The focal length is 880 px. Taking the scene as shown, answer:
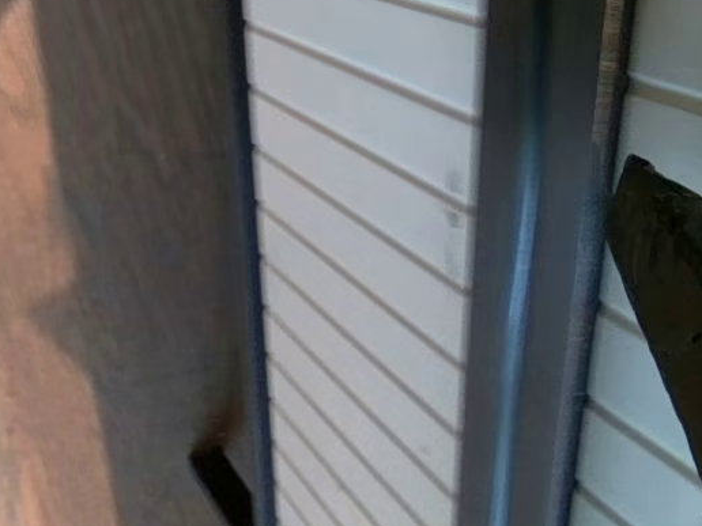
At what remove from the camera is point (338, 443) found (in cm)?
28.6

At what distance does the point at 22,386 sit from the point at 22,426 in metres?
0.023

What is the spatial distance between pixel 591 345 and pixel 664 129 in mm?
45

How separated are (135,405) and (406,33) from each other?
1.029ft

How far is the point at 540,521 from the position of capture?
0.591 feet

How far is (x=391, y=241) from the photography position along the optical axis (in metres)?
0.224

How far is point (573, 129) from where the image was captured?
5.87 inches

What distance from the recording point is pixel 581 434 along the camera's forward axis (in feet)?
0.590

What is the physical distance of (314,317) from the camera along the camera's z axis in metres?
0.278

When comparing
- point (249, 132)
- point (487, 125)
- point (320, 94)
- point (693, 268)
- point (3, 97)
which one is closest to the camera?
point (693, 268)

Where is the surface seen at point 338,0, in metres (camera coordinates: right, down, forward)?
(-0.004, -0.066, 0.221)

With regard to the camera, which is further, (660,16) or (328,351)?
(328,351)

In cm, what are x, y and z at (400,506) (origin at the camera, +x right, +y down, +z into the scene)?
(1.3, 6.9, 25.4)

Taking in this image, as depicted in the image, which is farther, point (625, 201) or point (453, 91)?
point (453, 91)

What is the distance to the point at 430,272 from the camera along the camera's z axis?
210 millimetres

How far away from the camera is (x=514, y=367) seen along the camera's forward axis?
0.545 ft

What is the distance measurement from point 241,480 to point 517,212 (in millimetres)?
352
